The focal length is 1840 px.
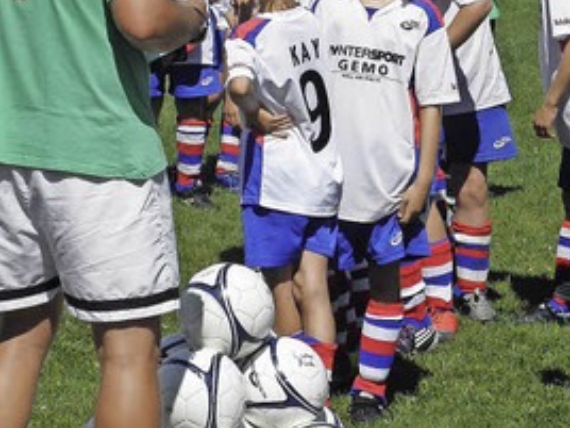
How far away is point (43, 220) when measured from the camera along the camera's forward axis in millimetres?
5375

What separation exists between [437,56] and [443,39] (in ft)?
0.28

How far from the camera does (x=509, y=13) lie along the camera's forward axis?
18361 millimetres

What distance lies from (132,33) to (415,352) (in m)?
3.47

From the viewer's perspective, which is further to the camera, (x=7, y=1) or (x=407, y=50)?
(x=407, y=50)

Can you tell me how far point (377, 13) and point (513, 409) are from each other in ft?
5.53

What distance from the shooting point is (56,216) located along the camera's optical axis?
5.33 metres

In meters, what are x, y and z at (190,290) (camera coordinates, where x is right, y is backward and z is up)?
(-0.33, -6.54, -0.27)

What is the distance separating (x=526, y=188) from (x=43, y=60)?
7069 mm

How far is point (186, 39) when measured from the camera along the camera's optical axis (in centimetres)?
528

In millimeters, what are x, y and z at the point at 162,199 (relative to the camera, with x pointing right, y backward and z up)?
(-360, -5449, 44)

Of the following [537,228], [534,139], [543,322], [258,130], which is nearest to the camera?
[258,130]

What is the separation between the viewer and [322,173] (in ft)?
23.4

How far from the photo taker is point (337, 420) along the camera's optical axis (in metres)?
6.57

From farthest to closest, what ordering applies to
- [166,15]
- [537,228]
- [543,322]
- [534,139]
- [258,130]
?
[534,139] → [537,228] → [543,322] → [258,130] → [166,15]

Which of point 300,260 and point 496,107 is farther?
point 496,107

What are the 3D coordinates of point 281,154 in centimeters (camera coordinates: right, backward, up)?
(-1, -712, 23)

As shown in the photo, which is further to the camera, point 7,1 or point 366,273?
point 366,273

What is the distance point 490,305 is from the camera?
9.00 metres

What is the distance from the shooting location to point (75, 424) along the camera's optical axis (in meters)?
7.09

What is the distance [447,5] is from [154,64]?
335cm

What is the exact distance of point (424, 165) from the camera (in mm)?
7473

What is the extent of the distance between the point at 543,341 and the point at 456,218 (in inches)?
32.1
